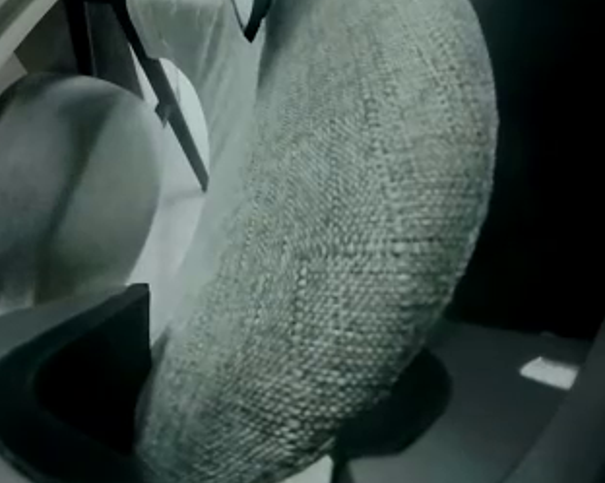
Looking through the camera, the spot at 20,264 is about 293mm away.
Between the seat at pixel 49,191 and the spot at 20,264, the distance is 116mm.
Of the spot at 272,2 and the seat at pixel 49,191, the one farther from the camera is the seat at pixel 49,191.
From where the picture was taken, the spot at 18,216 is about 294mm away.
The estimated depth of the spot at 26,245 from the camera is 298mm.
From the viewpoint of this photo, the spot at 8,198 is 289mm away.
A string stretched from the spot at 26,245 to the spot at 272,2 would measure 432mm.
